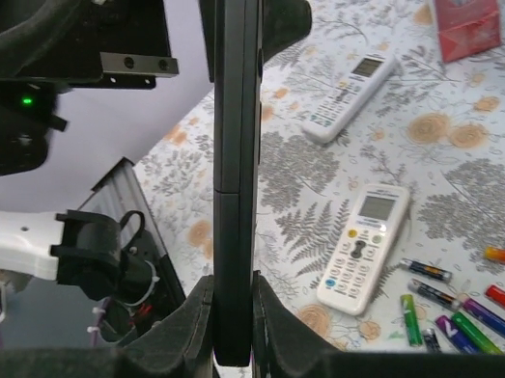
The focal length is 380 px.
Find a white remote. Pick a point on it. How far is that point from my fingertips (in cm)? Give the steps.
Where the fingertips would meet: pixel (234, 284), depth ≈ 14.9 cm
White remote: pixel (348, 284), depth ≈ 34.4 cm
Forward = object depth - fingertip depth = 34.4 - 14.9 = 19.5 cm
Right of the fingertips ≈ 10.1 cm
Down from the fingertips ≈ 2.6 cm
Distance = √(forward² + right² + down²) = √(19.5² + 10.1² + 2.6²) = 22.1 cm
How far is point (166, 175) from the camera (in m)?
0.632
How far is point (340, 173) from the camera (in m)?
0.433
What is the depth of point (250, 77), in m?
0.098
